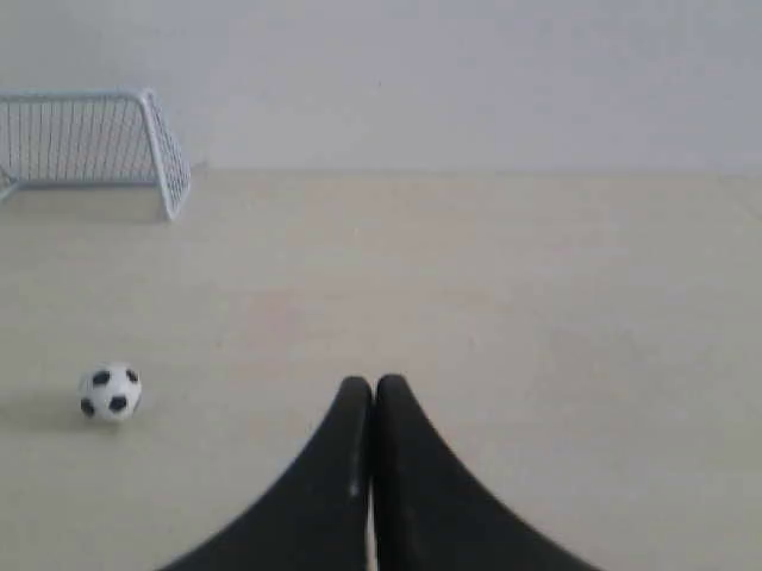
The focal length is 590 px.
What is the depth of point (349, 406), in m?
0.10
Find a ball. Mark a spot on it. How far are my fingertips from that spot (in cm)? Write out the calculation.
Where the fingertips would meet: pixel (376, 417), depth ≈ 12.0 cm
Ball: pixel (111, 390), depth ≈ 34.1 cm
Ahead = object depth - fingertip depth = 34.1 - 12.0 = 22.1 cm
Right of the fingertips ≈ -15.4 cm
Down from the fingertips ≈ 4.2 cm
Distance = sqrt(ahead^2 + right^2 + down^2) = sqrt(22.1^2 + (-15.4)^2 + 4.2^2) = 27.3 cm
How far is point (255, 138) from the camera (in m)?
0.65
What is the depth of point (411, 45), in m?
0.59
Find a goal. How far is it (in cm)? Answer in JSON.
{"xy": [101, 143], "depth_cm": 61.4}
